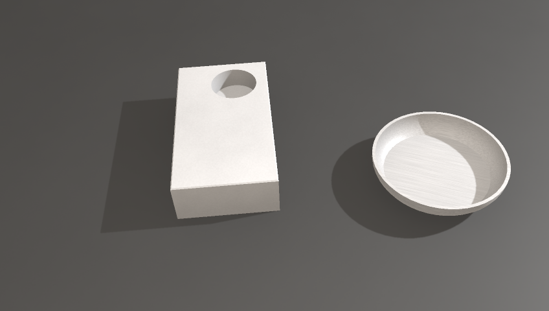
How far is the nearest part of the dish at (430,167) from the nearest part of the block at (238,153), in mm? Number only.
44
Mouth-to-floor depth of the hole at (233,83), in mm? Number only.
10
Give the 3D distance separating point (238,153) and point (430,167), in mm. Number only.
90
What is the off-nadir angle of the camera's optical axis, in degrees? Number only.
44
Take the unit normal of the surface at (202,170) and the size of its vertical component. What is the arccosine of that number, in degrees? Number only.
0
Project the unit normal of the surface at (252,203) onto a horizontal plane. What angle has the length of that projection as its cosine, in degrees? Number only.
0
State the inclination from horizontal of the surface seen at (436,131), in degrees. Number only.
46
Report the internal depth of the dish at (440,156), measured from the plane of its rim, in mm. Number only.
10
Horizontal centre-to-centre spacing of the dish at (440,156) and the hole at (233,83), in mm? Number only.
106
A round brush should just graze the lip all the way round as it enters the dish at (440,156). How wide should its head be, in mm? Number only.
58
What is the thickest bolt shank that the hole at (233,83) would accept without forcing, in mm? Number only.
23
